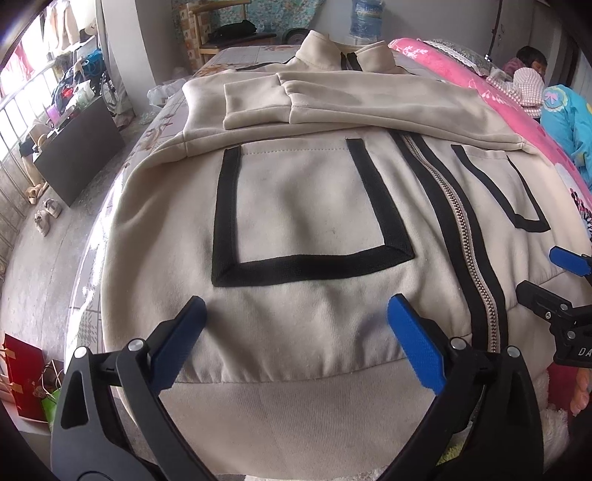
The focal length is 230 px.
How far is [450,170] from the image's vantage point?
0.166 metres

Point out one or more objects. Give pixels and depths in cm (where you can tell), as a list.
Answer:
- red gift bag (20,377)
- black-trimmed pocket (307,211): 14.3 cm
- collar (348,54): 30.0 cm

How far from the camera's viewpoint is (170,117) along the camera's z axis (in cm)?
23.8

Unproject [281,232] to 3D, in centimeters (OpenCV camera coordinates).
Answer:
(-1.0, -0.2, 13.4)

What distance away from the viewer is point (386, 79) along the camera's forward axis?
0.264 m

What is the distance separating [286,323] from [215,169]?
5.13 inches

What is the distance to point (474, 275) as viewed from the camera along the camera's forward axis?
11.5 centimetres

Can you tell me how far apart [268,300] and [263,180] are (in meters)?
0.087

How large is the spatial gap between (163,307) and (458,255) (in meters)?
0.180

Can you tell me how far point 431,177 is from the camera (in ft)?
0.511

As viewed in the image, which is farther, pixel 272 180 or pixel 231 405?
pixel 272 180

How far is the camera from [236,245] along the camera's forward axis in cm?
13.1

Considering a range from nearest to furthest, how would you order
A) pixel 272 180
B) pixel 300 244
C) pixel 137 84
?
1. pixel 300 244
2. pixel 272 180
3. pixel 137 84

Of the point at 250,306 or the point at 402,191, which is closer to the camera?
the point at 250,306

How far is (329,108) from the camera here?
0.627ft

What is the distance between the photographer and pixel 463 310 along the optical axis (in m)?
0.102

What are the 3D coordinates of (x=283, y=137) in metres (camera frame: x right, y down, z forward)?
(-0.012, -0.088, 0.191)

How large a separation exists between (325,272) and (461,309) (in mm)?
86
